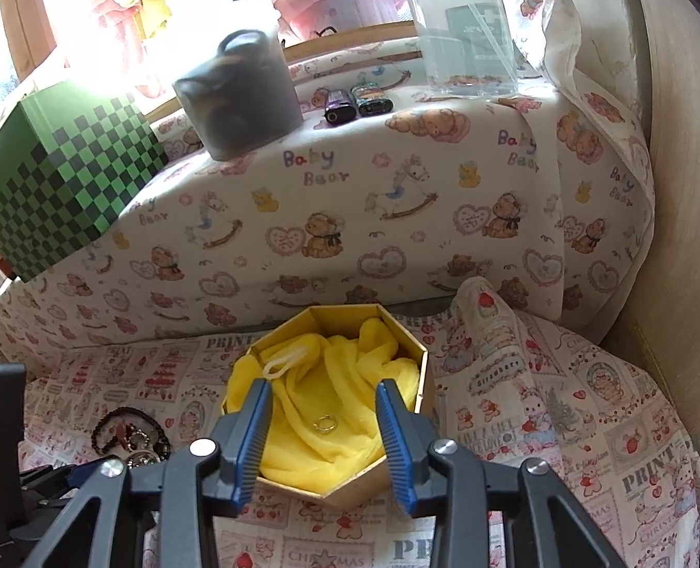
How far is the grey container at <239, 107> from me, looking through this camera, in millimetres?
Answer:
Approximately 173 millimetres.
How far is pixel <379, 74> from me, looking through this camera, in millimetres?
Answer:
Approximately 232 millimetres.
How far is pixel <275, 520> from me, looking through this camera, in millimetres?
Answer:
Approximately 145 millimetres.
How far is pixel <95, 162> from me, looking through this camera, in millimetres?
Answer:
Approximately 173 millimetres.
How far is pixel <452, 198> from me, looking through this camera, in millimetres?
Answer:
Approximately 194 millimetres.
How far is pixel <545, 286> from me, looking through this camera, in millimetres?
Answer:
Approximately 211 millimetres.
